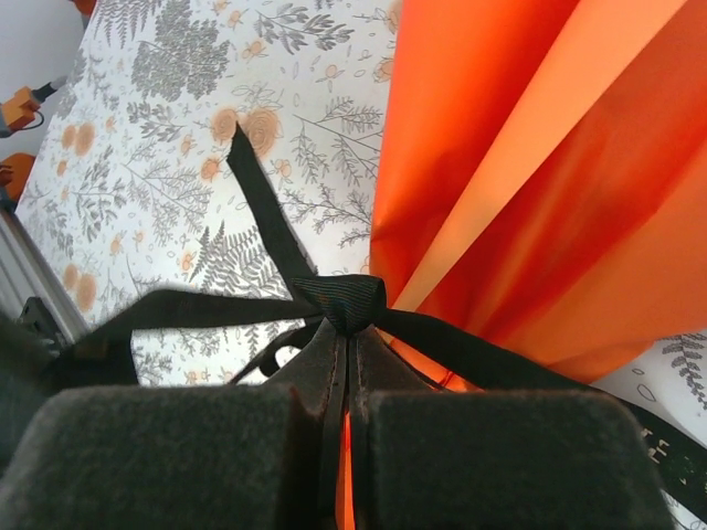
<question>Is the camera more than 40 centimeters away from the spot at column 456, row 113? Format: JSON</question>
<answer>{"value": false}</answer>
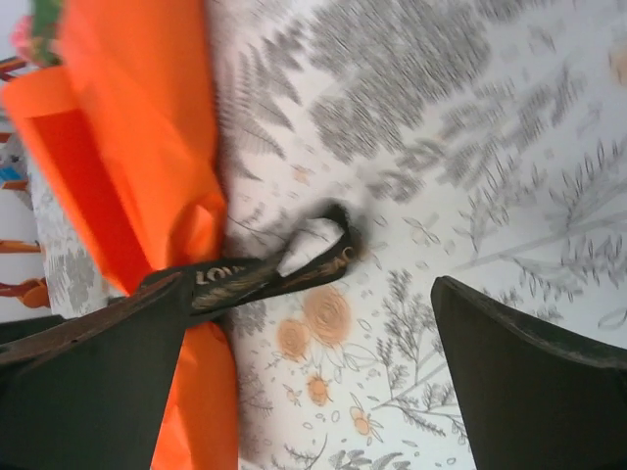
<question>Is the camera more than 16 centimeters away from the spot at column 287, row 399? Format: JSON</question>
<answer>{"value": true}</answer>
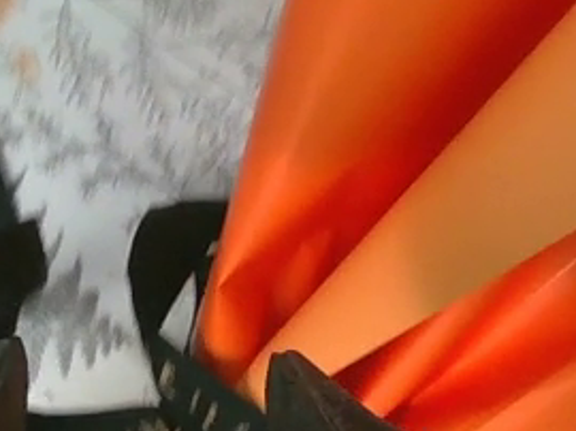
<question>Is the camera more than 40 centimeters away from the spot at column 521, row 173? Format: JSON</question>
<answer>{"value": false}</answer>
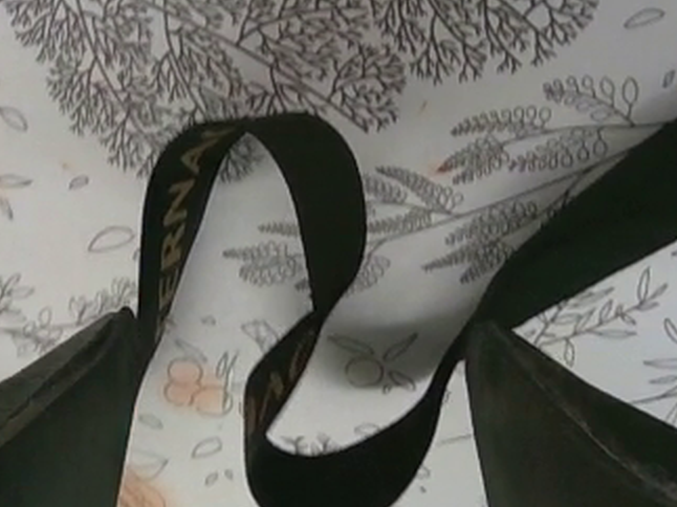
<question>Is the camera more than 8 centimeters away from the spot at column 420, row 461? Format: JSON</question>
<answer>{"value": true}</answer>
